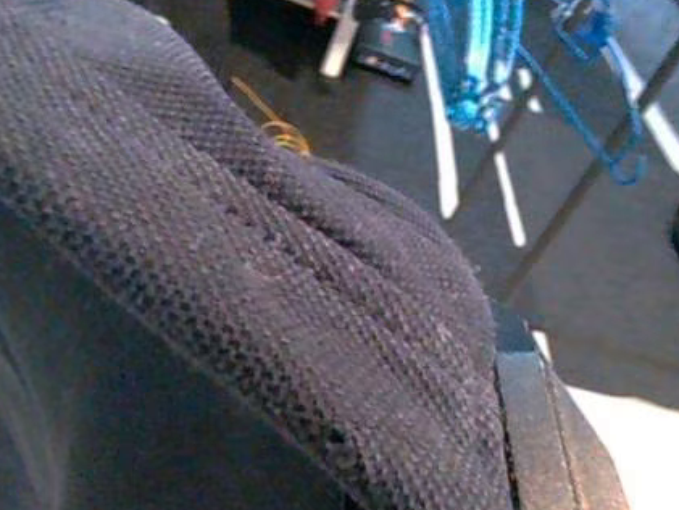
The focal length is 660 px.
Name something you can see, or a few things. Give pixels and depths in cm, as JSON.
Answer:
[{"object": "cloth", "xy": [160, 239], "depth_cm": 6.1}]

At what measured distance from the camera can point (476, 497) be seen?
61 millimetres

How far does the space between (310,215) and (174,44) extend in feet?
0.089

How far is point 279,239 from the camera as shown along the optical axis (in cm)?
6.6

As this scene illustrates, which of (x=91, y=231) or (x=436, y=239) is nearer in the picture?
(x=91, y=231)

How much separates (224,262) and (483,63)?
482 millimetres

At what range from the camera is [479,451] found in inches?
2.56

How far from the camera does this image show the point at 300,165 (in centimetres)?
7.5

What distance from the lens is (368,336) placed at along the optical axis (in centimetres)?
6.4

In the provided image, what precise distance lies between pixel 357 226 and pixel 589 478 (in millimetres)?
37

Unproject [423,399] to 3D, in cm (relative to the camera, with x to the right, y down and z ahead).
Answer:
(0.8, 1.4, 6.4)

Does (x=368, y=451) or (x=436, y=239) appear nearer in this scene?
(x=368, y=451)

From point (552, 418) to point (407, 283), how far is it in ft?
0.075

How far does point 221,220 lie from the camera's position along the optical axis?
65mm

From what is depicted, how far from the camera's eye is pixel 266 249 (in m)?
0.065

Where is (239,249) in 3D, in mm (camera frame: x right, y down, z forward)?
(-9, -1, 64)

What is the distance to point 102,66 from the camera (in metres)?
0.070
